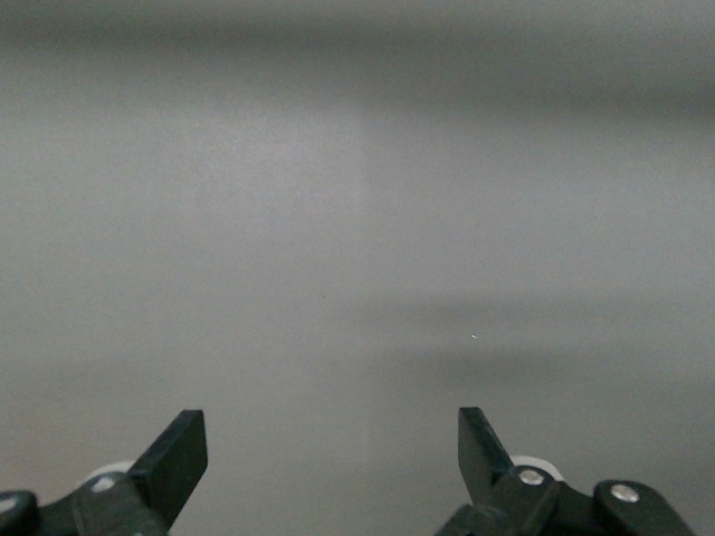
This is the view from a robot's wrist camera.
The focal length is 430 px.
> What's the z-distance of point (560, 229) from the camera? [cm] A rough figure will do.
52 cm
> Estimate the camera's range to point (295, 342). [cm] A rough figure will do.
54 cm
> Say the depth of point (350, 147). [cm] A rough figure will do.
51 cm
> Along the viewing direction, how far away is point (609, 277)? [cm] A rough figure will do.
53 cm
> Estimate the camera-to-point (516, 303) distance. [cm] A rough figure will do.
54 cm
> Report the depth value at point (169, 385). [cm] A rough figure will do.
55 cm
